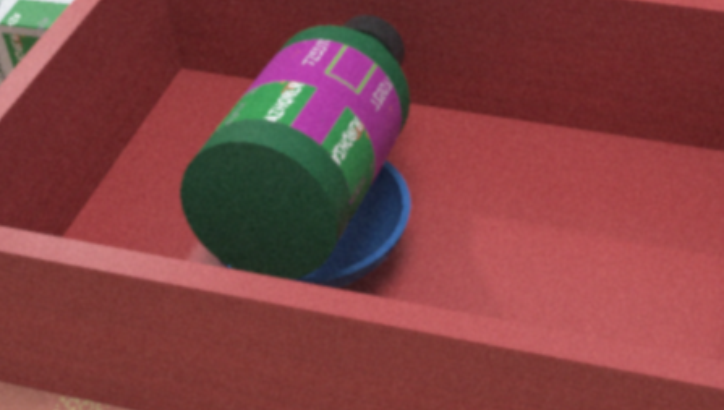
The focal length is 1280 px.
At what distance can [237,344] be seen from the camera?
1.394 feet

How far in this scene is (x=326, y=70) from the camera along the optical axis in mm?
470

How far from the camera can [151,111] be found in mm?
596

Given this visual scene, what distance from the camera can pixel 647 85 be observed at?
0.534m

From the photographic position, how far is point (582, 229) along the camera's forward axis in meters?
0.517

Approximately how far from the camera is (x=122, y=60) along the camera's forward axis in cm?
56.2

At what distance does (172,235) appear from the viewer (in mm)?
534

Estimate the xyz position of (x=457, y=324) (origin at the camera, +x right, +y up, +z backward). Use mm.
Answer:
(29, -37, -390)

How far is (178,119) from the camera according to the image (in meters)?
0.590

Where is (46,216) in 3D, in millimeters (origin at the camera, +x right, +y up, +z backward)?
(-126, -5, -524)

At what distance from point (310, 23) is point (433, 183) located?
9.4 centimetres

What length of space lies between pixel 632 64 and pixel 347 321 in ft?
0.658

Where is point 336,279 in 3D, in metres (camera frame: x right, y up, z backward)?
(-0.010, -0.028, -0.478)

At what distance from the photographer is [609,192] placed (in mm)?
532
